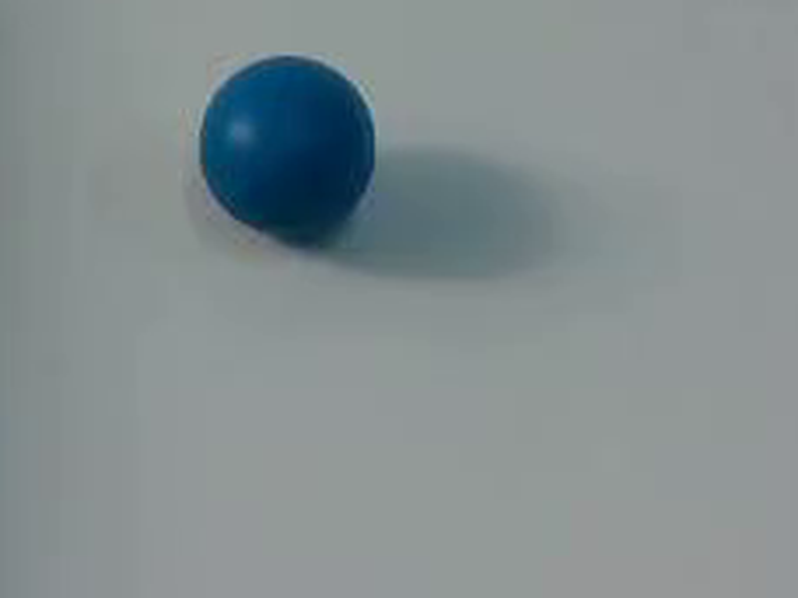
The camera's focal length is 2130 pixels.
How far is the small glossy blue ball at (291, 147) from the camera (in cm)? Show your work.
Real span: about 4.3 cm
Opposite edges: (208, 106), (368, 186)
Span in the image = sqrt((368 - 208)^2 + (186 - 106)^2) = 179 px
Distance = focal length * real span / span in the image = 2130 * 4.3 / 179 = 51.2 cm
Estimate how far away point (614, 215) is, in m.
0.53
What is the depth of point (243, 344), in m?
0.51
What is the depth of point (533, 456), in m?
0.48
